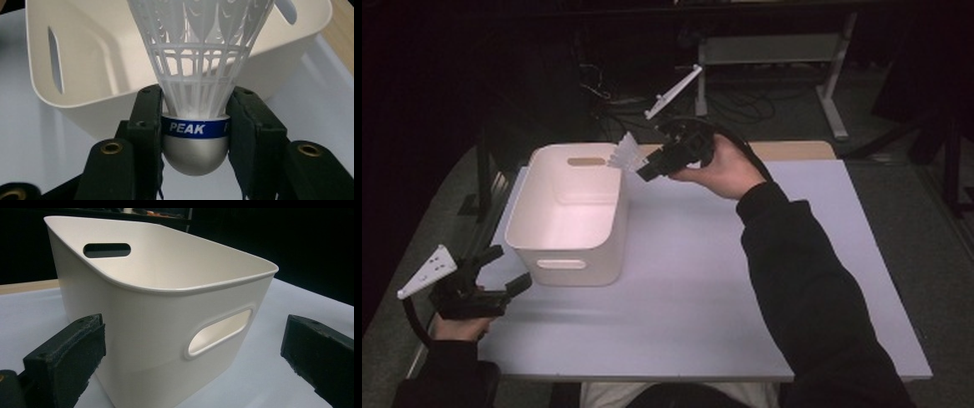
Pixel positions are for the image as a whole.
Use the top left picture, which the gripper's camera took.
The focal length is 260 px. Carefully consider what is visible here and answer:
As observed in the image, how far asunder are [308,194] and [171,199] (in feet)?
0.872

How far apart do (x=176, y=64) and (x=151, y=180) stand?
3.5 centimetres

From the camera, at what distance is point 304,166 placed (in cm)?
6.3

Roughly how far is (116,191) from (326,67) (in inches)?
15.18

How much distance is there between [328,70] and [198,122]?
0.345 m

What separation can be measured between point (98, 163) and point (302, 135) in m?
0.316

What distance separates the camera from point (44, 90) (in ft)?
0.688

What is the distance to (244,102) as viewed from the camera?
0.088 m

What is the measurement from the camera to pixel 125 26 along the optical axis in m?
0.376

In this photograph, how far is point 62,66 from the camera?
0.922 ft

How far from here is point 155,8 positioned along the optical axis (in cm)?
7.6

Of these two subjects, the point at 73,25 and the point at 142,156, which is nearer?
the point at 142,156

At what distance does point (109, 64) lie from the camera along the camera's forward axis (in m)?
0.377

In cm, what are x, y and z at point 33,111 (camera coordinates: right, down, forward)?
(-19.6, 1.5, 35.3)

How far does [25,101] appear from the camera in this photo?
0.359m

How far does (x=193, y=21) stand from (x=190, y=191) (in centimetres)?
26.4

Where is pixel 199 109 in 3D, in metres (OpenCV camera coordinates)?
(0.007, 0.003, 0.088)

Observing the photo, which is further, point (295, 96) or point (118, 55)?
point (118, 55)

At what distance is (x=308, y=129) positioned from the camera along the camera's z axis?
33.0cm

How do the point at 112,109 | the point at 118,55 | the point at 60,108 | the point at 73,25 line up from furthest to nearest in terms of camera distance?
the point at 118,55 > the point at 73,25 > the point at 112,109 > the point at 60,108

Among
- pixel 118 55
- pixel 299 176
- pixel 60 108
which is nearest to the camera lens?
pixel 299 176

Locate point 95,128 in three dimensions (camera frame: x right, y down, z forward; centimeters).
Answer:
(-7.6, 2.6, 24.3)

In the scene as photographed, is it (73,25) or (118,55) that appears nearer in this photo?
(73,25)
